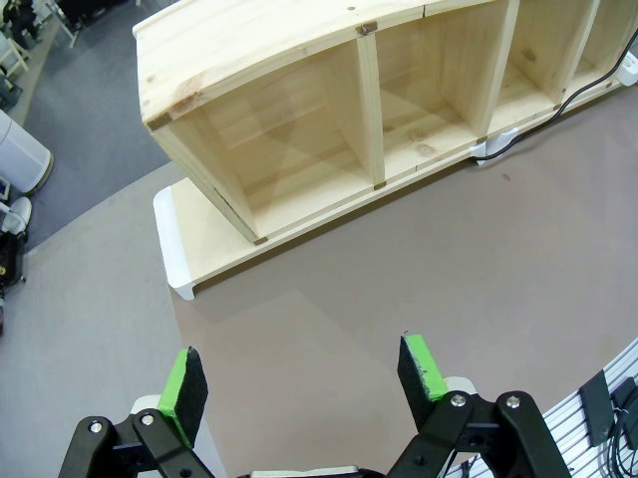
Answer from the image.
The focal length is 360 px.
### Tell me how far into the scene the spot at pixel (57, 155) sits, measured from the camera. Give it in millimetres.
I'd say 1717 millimetres.

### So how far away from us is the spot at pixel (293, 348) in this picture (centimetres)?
Approximately 51.8 centimetres.

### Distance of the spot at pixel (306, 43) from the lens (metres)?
The spot at pixel (306, 43) sits about 0.272 metres away.

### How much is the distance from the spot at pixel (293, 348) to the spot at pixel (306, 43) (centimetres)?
About 40.7 centimetres, straight-line.

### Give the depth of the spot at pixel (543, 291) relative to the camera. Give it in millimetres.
473 millimetres or so.

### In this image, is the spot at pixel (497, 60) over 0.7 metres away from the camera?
No.

